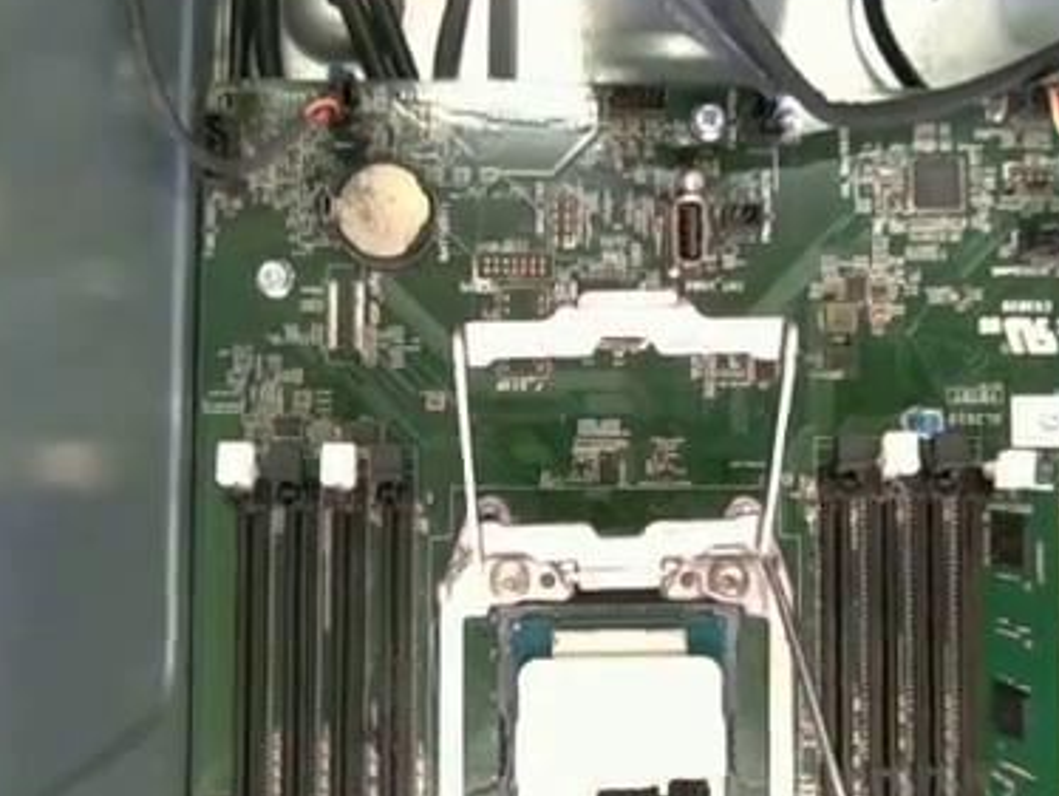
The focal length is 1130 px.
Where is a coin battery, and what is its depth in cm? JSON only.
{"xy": [380, 208], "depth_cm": 24.0}
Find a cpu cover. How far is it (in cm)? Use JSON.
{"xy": [624, 338], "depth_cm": 24.6}
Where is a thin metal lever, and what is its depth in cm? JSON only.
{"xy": [825, 754], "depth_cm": 23.9}
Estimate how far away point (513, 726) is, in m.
0.23
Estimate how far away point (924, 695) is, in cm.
24.0
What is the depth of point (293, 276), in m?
0.24
